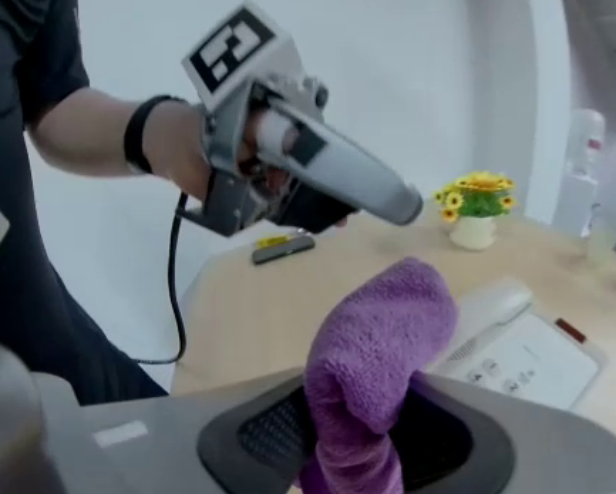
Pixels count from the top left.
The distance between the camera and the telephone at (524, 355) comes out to 122 millimetres.
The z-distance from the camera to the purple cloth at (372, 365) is 73 millimetres.
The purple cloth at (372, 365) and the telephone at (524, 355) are 190 millimetres apart.
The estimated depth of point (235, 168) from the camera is 135 millimetres.
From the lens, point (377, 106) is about 662 millimetres away.
